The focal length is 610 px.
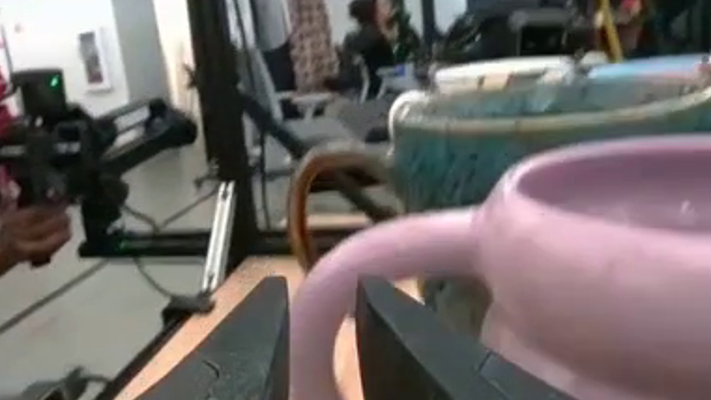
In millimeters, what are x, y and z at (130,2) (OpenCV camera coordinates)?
(-1999, -1754, 5140)

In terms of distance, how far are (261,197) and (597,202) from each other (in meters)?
0.749

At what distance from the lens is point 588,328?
102 mm

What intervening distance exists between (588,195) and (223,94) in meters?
0.675

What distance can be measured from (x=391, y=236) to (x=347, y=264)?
12mm

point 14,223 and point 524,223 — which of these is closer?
point 524,223

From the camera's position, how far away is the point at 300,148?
783 mm

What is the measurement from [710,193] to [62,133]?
0.784 meters

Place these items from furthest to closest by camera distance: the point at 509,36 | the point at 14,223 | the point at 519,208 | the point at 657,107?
the point at 14,223, the point at 509,36, the point at 657,107, the point at 519,208

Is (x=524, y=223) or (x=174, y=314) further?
(x=174, y=314)

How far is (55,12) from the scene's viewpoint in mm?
4875

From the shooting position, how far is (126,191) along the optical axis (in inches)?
35.79

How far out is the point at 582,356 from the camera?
0.346 feet

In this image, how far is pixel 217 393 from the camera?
2.48 inches

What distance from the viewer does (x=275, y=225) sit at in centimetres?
91.2

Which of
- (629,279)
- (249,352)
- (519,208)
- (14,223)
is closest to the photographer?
(249,352)

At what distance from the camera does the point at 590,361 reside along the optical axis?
105 millimetres

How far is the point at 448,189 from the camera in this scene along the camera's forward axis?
7.72 inches

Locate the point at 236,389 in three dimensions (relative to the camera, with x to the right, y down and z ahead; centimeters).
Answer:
(-1.3, 2.0, 6.4)

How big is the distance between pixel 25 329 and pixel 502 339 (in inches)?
116.75

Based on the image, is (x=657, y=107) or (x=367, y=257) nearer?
(x=367, y=257)

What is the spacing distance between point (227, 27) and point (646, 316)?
28.71 inches

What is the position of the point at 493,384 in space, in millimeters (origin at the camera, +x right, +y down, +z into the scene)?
(15, 20, 70)
